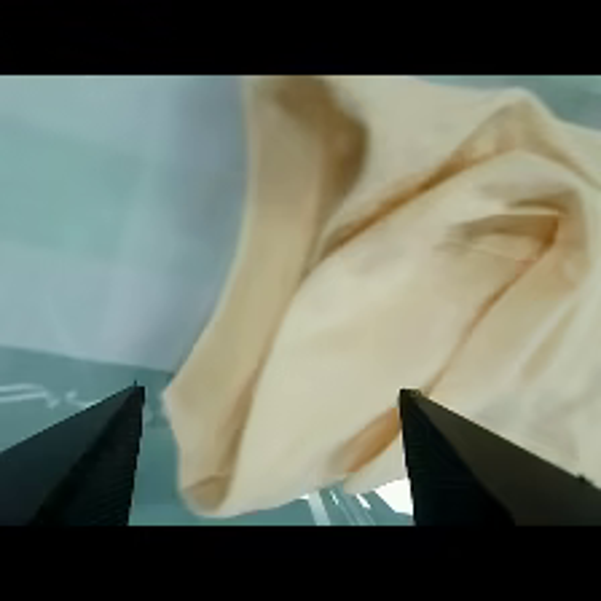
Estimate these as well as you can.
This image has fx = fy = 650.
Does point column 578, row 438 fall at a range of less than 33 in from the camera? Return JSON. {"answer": true}
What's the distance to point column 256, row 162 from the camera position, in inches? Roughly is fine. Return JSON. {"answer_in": 9}
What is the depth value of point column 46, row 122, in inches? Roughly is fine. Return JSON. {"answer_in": 8}
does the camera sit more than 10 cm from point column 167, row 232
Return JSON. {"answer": true}
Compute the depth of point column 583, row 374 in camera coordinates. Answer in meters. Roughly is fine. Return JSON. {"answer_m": 0.33}
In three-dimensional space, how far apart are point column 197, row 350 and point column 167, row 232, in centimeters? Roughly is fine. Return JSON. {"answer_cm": 5}
